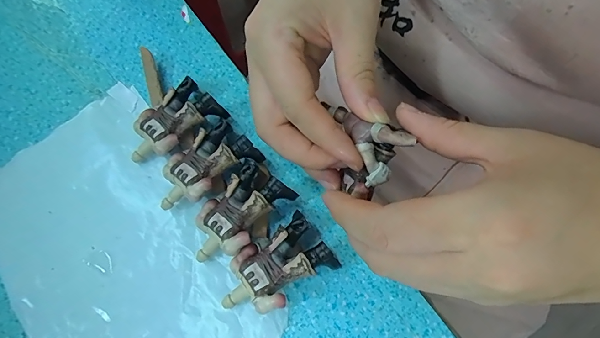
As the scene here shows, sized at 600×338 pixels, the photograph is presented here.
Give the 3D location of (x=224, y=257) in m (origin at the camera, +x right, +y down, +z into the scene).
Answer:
(-0.042, 0.050, 0.199)

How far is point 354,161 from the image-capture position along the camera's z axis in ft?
0.57

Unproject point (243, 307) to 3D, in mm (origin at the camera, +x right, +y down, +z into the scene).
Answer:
(-30, 74, 189)

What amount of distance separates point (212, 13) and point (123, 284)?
72.6 centimetres

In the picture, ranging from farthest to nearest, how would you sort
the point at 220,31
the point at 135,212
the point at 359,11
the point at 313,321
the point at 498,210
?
the point at 220,31
the point at 135,212
the point at 313,321
the point at 359,11
the point at 498,210

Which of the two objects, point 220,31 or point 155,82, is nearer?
point 155,82

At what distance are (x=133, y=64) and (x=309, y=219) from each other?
0.16 m

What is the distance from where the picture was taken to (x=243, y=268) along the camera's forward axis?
7.15 inches

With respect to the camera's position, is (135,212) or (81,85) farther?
(81,85)

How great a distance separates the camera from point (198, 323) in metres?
0.18

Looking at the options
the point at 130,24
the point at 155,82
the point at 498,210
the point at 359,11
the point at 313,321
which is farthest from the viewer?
the point at 130,24

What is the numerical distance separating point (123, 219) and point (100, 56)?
12.1 cm

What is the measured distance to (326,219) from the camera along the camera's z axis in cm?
20.7

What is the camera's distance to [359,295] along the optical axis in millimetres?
191

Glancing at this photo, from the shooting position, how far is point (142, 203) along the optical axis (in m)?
0.21

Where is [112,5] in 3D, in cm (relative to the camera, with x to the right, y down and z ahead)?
(-13.8, -12.0, 26.0)

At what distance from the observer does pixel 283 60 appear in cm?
16.4

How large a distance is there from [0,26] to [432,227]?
1.043 feet

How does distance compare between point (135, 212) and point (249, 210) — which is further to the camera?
point (135, 212)

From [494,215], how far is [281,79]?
10.6 centimetres

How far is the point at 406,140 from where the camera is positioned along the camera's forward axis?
0.539ft

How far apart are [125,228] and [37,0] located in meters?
0.20

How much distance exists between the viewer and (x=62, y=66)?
9.60 inches
